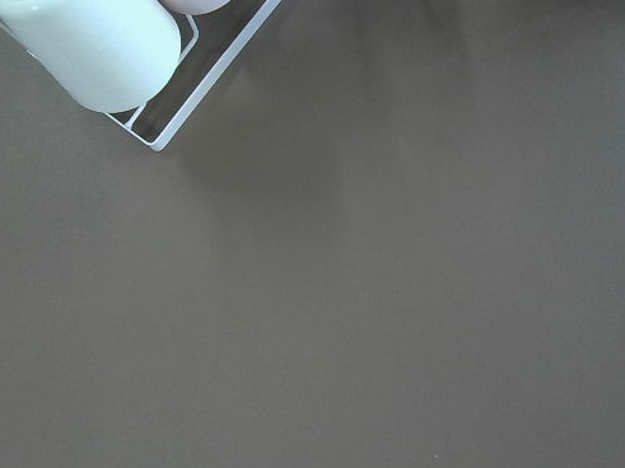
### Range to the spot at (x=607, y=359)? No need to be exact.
The depth is 36cm.

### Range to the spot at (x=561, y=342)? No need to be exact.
The depth is 36cm.

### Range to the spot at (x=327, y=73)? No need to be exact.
The depth is 41cm.

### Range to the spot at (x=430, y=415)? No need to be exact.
The depth is 37cm.

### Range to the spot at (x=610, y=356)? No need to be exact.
The depth is 36cm.

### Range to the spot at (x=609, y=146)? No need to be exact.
The depth is 38cm.

